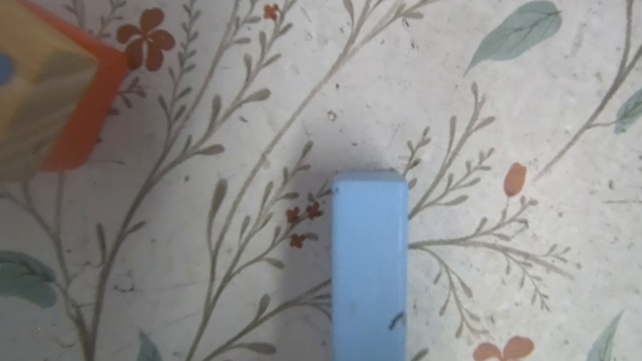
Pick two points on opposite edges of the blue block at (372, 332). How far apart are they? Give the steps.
Actual size ≈ 1.4 cm
Edges: (332, 332), (405, 333)
Size in pixels = √((405 − 332)² + (333 − 332)²) = 73 px
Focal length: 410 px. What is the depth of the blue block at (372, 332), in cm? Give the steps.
Distance = focal length × actual size / size in pixels = 410 × 1.4 / 73 = 7.9 cm
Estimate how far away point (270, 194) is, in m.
0.11
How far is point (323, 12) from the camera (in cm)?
10.3
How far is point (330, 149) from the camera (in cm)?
10.6
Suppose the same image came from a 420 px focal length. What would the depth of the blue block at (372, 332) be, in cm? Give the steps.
Distance = focal length × actual size / size in pixels = 420 × 1.4 / 73 = 8.1 cm
